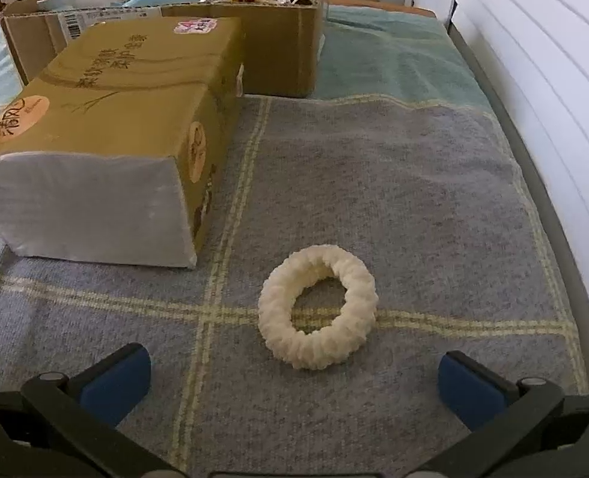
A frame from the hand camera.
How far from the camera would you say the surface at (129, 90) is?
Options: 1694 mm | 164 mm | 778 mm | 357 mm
164 mm
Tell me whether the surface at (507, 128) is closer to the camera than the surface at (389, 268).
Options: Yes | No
No
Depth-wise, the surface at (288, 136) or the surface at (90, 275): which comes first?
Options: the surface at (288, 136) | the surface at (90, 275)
the surface at (90, 275)
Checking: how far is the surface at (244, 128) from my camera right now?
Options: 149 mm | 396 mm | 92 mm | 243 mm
243 mm
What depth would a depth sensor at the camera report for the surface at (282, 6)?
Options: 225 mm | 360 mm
225 mm
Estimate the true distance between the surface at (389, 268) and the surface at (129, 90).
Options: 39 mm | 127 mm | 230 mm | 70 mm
127 mm
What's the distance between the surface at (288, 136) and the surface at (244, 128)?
25 mm.
